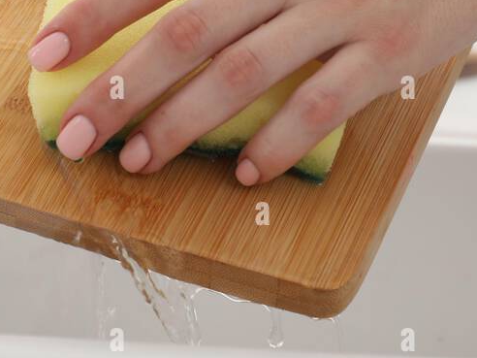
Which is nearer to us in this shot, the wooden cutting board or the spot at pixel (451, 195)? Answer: wooden cutting board
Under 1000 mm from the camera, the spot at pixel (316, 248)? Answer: Yes.
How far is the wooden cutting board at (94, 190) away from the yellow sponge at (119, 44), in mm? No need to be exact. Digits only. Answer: 48
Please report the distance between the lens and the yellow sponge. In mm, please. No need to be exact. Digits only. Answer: 596
